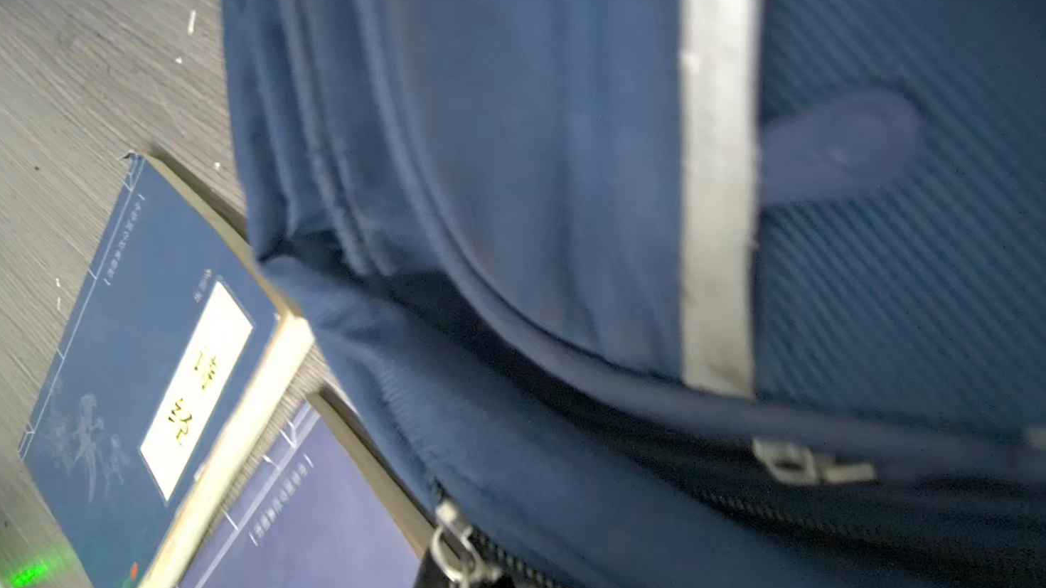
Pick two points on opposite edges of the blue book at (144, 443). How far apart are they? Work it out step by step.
Physical size ≈ 18.7 cm
Opposite edges: (90, 578), (231, 228)
Apparent size = √((231 - 90)² + (578 - 228)²) = 377 px
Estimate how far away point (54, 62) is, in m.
0.270
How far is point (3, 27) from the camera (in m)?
0.288
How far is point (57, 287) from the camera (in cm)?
27.2
